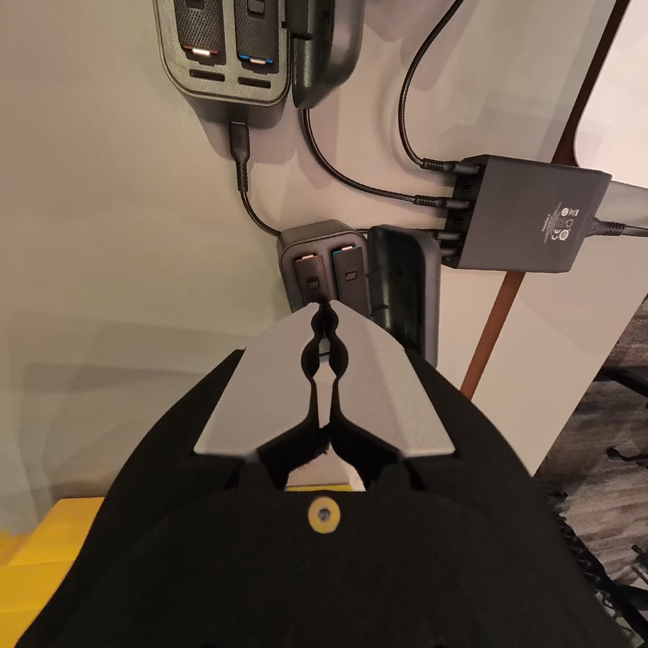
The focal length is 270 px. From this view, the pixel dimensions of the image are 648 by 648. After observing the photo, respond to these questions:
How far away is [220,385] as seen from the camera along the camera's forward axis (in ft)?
0.267

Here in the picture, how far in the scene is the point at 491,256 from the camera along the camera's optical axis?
190 millimetres

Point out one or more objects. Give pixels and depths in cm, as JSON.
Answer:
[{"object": "power hub", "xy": [526, 213], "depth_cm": 18.1}, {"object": "blue-marked battery", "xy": [350, 274], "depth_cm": 14.2}, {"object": "orange-marked battery", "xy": [310, 277], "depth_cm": 14.0}]

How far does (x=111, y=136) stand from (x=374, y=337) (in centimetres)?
17.2

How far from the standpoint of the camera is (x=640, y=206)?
0.228 m

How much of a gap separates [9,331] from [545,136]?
377mm

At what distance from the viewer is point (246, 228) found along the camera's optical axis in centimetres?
17.5

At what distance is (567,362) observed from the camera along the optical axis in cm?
29.4

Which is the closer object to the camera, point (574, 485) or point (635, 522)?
point (574, 485)

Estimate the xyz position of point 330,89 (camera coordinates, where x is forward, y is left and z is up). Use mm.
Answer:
(92, -2, 80)

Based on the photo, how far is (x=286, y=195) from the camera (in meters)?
0.172

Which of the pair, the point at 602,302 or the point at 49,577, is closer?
the point at 49,577

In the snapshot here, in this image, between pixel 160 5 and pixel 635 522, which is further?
pixel 635 522

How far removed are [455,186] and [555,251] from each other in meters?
0.089

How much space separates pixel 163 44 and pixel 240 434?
0.453 feet

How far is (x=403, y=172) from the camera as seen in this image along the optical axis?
0.180 m

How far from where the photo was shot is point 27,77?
12.8 centimetres

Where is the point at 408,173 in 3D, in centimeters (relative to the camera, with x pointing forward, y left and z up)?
(18.1, -5.6, 10.0)
